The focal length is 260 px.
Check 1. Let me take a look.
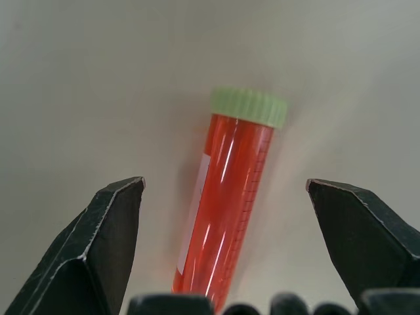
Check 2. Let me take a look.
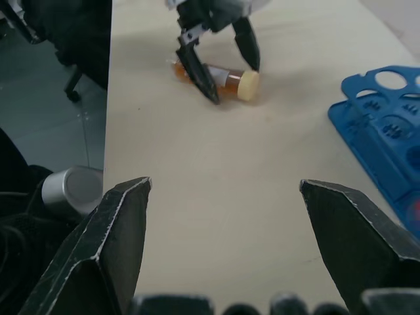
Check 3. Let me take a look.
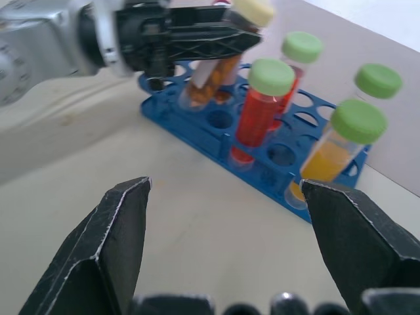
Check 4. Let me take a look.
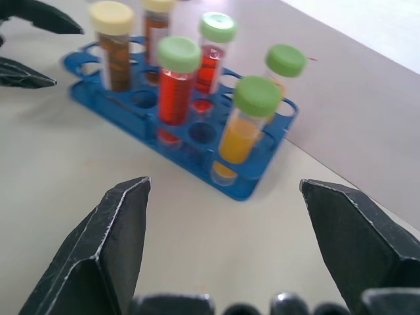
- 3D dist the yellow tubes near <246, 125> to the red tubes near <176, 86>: 6.8 cm
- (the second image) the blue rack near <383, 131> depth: 22.3 cm
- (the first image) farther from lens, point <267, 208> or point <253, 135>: Point <267, 208>
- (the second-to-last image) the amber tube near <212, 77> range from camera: 24.2 cm
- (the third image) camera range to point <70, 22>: 18.9 cm
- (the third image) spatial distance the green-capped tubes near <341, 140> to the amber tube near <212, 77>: 12.5 cm
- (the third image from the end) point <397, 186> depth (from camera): 21.6 cm
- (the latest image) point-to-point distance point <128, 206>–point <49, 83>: 26.1 cm
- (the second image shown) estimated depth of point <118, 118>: 30.9 cm
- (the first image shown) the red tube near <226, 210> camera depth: 11.9 cm
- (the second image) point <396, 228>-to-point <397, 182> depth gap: 15.2 cm
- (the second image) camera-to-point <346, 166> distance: 25.3 cm
